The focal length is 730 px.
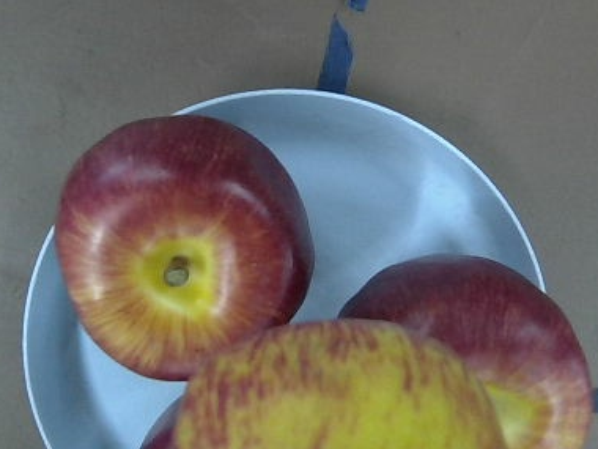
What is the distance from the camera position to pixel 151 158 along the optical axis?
0.20m

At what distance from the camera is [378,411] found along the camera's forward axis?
122 millimetres

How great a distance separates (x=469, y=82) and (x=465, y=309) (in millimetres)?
91

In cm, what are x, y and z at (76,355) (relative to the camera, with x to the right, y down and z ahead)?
(-8.2, 4.8, 26.9)

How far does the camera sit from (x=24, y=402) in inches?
10.99

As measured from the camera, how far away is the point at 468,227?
0.854 feet

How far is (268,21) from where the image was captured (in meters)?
0.25

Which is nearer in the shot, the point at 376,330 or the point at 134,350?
the point at 376,330

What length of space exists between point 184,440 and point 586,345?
20.0cm

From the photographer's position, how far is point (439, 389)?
0.416 ft

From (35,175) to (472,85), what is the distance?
0.527 ft

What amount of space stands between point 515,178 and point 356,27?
0.259 ft

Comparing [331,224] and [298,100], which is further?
[331,224]

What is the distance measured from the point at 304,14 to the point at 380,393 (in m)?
0.17

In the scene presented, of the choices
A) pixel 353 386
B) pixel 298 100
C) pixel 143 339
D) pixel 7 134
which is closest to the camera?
pixel 353 386

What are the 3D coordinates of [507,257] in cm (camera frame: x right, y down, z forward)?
(7.2, 1.1, 25.5)

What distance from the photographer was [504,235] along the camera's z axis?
0.830 feet

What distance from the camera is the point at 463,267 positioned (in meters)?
0.22

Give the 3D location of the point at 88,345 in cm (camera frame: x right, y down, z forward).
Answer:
(-7.8, 4.5, 27.0)

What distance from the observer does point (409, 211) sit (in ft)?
0.86

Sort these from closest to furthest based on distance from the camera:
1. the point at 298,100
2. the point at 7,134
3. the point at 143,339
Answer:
1. the point at 143,339
2. the point at 298,100
3. the point at 7,134

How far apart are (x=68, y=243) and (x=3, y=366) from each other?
0.10m

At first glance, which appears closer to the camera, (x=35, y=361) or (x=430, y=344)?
(x=430, y=344)
